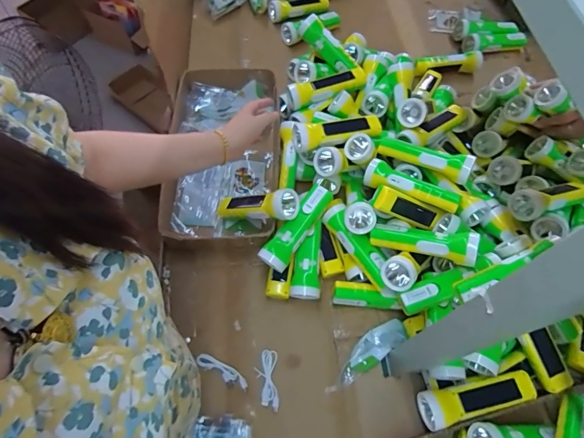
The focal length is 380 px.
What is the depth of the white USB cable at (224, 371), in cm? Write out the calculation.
Endpoints: (197, 356), (247, 387)
True size ≈ 9.9 cm
Size in the image = √((247 - 197)² + (387 - 356)²) = 59 px
Distance from the camera = focal length × true size / size in the image = 380 × 9.9 / 59 = 63.8 cm
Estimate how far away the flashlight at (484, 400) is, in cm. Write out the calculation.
Endpoints: (419, 414), (530, 378)
True size ≈ 17.8 cm
Size in the image = √((530 - 419)² + (414 - 378)²) = 117 px
Distance from the camera = focal length × true size / size in the image = 380 × 17.8 / 117 = 57.8 cm
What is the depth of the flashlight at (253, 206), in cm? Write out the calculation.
Endpoints: (218, 205), (299, 205)
True size ≈ 15.1 cm
Size in the image = 299 - 218 = 81 px
Distance from the camera = focal length × true size / size in the image = 380 × 15.1 / 81 = 70.8 cm
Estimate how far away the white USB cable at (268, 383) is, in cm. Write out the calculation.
Endpoints: (271, 350), (274, 411)
True size ≈ 10.3 cm
Size in the image = √((274 - 271)² + (411 - 350)²) = 61 px
Distance from the camera = focal length × true size / size in the image = 380 × 10.3 / 61 = 64.2 cm
